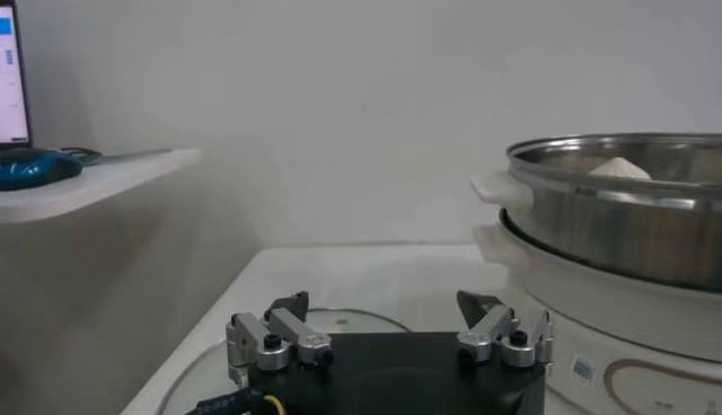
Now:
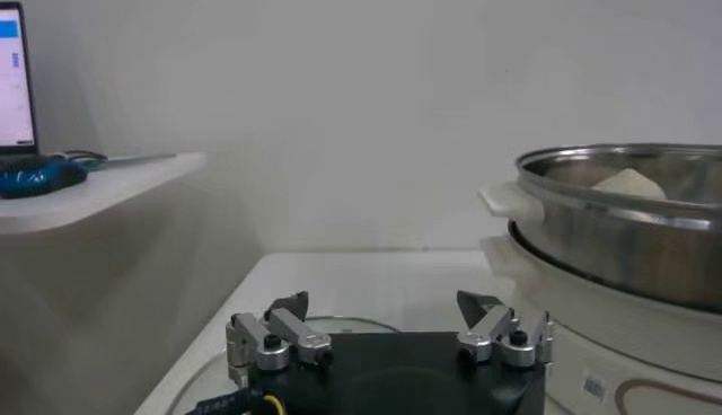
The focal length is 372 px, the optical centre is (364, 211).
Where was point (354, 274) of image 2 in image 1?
[350, 267]
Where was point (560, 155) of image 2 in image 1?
[550, 145]
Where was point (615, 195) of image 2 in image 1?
[602, 178]
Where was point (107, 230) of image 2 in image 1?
[104, 227]
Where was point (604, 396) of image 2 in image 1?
[592, 377]
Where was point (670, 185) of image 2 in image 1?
[658, 173]
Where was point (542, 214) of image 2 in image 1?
[531, 199]
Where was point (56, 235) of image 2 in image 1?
[53, 232]
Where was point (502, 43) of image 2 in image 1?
[495, 36]
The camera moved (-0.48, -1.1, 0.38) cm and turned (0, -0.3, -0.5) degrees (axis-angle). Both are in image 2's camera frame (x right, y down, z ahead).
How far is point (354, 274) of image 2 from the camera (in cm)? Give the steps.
In image 1: (350, 267)
Lens distortion: small
Corrected for the turn = (350, 267) rotated by (0, 0.3, 0.5) degrees = (351, 267)
Shift in y = 267 − 274 = -7 px, too small to triangulate
Estimated depth ≈ 63.8 cm
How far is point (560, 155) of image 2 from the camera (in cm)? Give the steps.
In image 1: (550, 145)
Lens distortion: small
Corrected for the turn = (550, 145) rotated by (0, 0.3, 0.5) degrees = (553, 146)
Shift in y = 146 − 155 = -9 px, too small to triangulate
Estimated depth ≈ 45.1 cm
